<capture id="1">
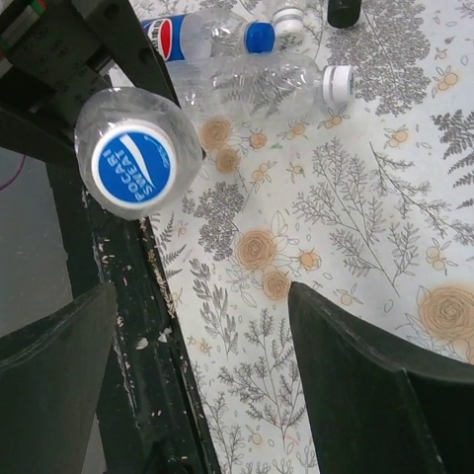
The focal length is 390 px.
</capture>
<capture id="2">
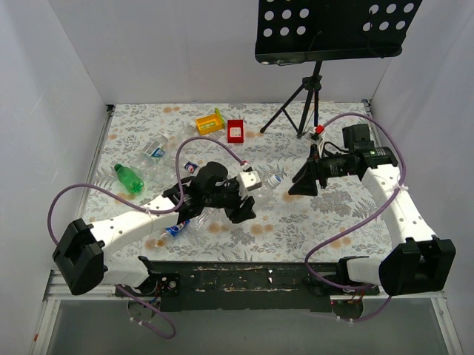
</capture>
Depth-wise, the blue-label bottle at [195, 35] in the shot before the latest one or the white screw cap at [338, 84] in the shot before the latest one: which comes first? white screw cap
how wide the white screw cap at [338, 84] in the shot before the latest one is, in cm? 2.5
